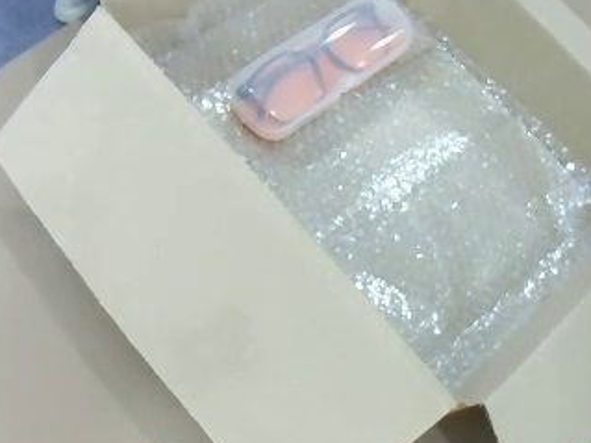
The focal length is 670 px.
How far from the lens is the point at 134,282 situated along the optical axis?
0.409m

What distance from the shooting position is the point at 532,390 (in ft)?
1.192

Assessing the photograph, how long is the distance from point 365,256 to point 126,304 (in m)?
0.172

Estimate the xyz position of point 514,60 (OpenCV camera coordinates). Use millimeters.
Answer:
(175, -134, 516)

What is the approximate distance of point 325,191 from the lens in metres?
0.493

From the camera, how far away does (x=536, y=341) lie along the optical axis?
37.7 cm

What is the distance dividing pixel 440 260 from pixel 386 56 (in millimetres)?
173

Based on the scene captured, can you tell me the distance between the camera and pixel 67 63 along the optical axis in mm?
431

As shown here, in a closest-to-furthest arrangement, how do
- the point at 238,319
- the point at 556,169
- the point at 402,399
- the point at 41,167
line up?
the point at 402,399 → the point at 238,319 → the point at 41,167 → the point at 556,169

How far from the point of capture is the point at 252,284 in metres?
0.386

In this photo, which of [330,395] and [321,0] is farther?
[321,0]

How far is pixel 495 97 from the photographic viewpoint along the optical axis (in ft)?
1.782

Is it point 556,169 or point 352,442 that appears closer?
point 352,442

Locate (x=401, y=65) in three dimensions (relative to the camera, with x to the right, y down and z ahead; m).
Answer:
(0.086, -0.130, 0.546)

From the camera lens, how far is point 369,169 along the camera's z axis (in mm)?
505

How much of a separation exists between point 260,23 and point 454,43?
0.166m

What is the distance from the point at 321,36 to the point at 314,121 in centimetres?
7.1

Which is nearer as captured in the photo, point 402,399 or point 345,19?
point 402,399

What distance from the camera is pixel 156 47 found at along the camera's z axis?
49.6cm

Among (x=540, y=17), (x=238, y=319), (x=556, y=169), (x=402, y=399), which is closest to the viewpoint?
(x=402, y=399)

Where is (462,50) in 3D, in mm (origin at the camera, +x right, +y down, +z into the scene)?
(141, -148, 553)

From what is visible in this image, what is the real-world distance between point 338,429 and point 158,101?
226 millimetres

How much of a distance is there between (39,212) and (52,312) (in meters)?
0.070
